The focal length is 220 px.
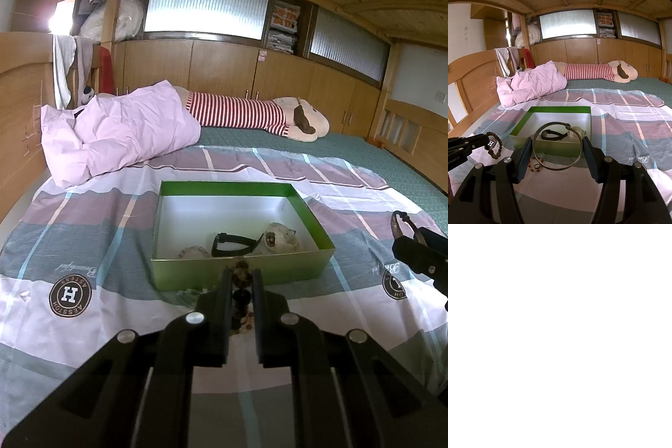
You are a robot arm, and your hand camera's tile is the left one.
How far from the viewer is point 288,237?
39.2 cm

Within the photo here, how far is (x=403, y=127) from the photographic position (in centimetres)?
108.9

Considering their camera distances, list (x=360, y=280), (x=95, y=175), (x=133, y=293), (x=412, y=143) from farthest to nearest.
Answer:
1. (x=412, y=143)
2. (x=95, y=175)
3. (x=360, y=280)
4. (x=133, y=293)

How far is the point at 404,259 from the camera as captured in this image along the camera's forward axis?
126mm

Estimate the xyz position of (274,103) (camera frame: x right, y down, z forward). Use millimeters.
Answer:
(264, -659, 1067)

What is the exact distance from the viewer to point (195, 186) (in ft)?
1.429

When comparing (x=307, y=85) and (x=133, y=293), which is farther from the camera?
(x=307, y=85)

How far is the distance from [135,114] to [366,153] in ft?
3.987

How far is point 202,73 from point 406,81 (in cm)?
145.8

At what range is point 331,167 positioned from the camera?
0.767 m

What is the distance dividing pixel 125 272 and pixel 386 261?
50.7cm

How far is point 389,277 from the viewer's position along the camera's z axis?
1.157ft

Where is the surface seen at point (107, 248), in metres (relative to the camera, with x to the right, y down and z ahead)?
(-0.200, 0.042, 0.344)

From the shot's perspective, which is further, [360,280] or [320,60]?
[320,60]

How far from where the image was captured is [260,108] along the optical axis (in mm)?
1021

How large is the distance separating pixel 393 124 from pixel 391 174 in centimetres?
71.3

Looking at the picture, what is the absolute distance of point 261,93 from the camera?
3.821ft

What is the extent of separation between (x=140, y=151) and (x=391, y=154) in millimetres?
1657

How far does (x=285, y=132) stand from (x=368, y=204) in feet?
1.952

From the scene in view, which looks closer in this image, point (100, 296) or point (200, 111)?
point (100, 296)

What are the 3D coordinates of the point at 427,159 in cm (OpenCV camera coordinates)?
(129.6, -40.8, 94.0)

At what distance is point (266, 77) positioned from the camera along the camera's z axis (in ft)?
3.617

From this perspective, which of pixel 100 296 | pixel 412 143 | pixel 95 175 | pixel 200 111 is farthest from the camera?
pixel 412 143
